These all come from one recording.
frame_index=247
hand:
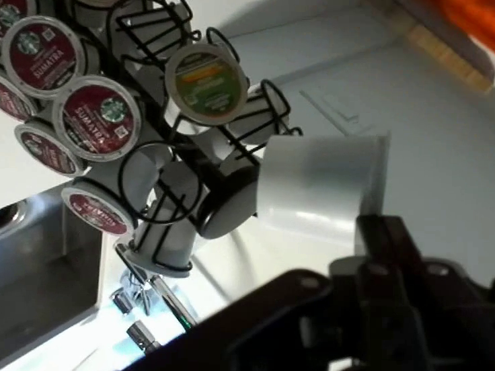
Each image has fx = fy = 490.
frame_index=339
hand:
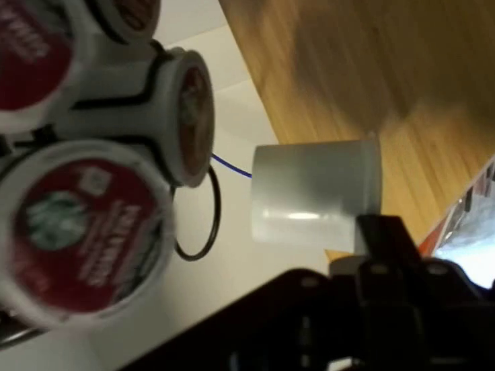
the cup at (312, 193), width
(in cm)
4.8

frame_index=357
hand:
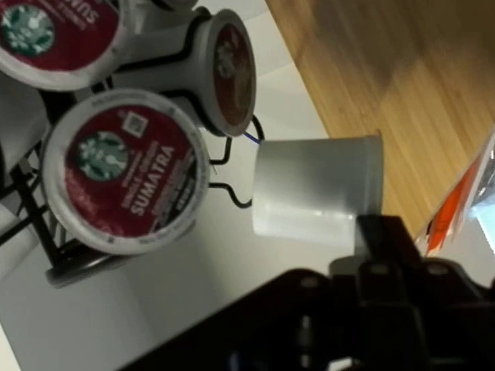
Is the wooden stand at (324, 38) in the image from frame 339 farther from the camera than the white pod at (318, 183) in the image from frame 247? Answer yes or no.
yes

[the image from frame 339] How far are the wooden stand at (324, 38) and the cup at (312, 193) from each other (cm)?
11.4

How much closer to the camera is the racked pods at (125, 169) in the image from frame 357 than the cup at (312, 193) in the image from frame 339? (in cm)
2.6

